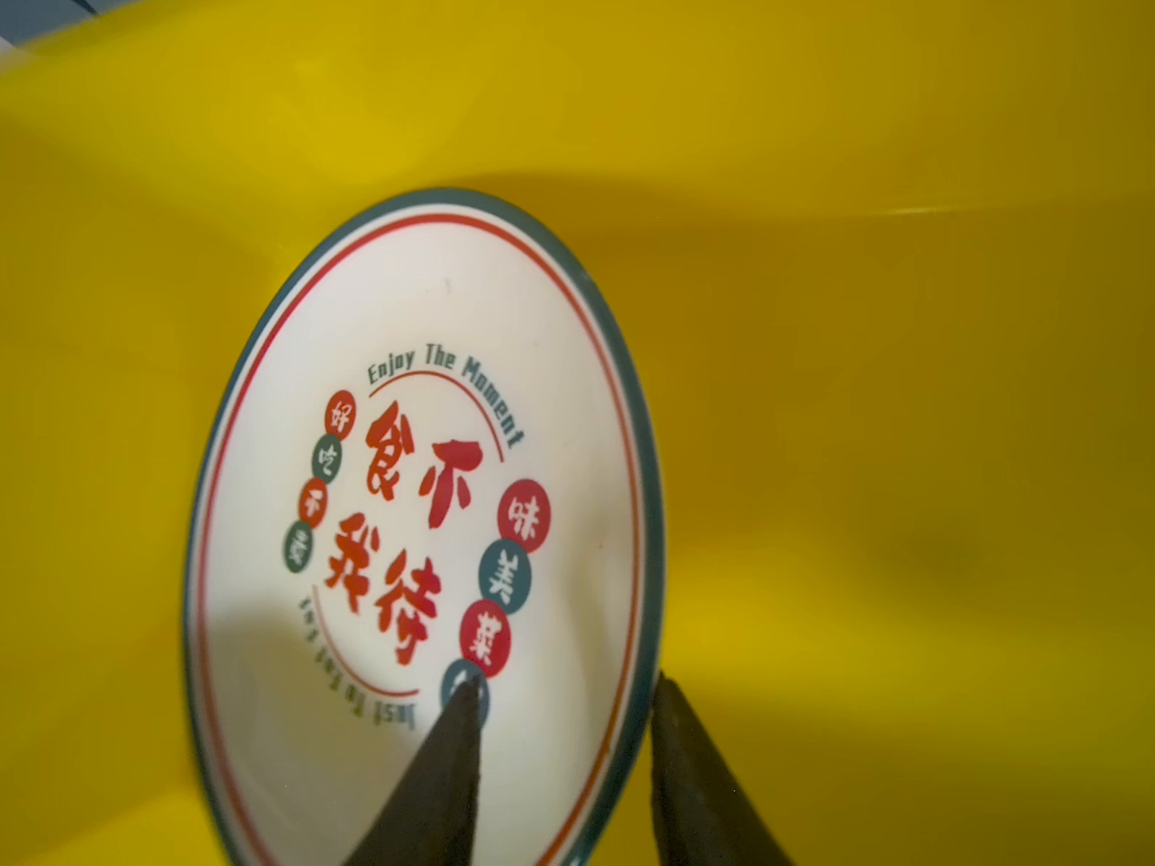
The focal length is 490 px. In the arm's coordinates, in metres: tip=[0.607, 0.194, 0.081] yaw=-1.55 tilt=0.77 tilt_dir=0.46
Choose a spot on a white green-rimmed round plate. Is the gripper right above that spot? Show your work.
White green-rimmed round plate: pixel (430, 509)
Going straight down, the gripper lands at: (580, 693)
Gap right in the picture ≈ -0.052 m
Gap up in the picture ≈ 0.037 m
Picture right, in the arm's axes = (cos(yaw), sin(yaw)) = (cos(-1.55), sin(-1.55)) = (0.021, -1.000)
Picture up, in the arm's axes = (-sin(yaw), cos(yaw)) = (1.000, 0.021)
Move = gap right × picture right + gap up × picture up = -0.052 × (0.021, -1.000) + 0.037 × (1.000, 0.021) = (0.036, 0.053) m
New position = tip + move = (0.607, 0.194) + (0.036, 0.053) = (0.643, 0.247) m
Length of the move = √(0.036² + 0.053²) = 0.064 m
Lined up (within 0.02 m)? 0.064 ≥ 0.02, so no
